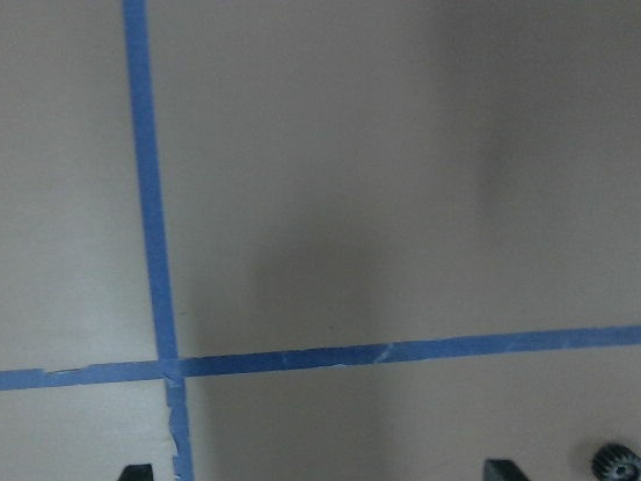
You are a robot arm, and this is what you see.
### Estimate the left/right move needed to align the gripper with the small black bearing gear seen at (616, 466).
15.6 cm right.

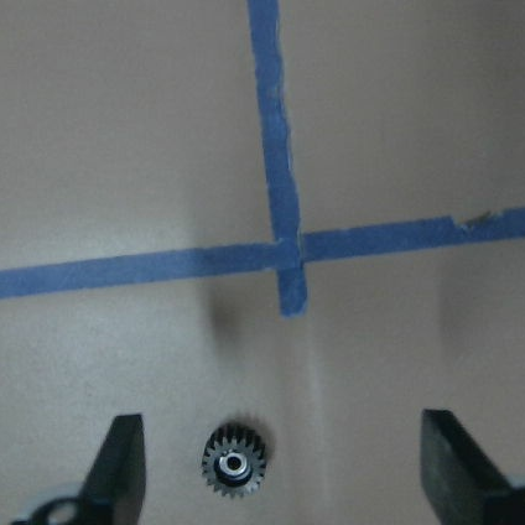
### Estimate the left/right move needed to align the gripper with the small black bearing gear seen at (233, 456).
1.3 cm left.

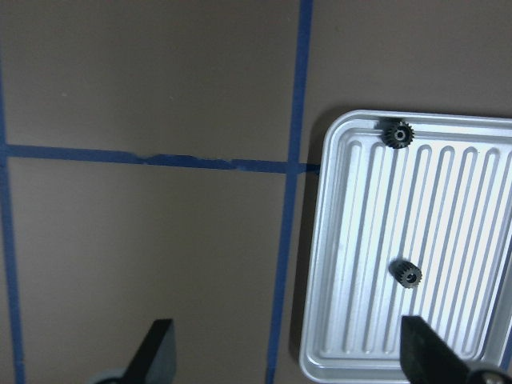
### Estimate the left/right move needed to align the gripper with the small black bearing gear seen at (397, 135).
10.2 cm right.

